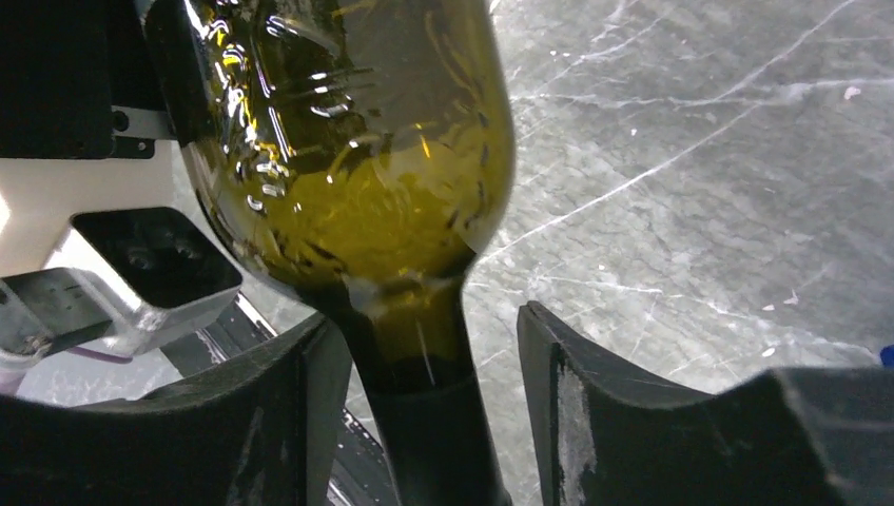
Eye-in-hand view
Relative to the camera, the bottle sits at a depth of eight centimetres.
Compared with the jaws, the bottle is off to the left.
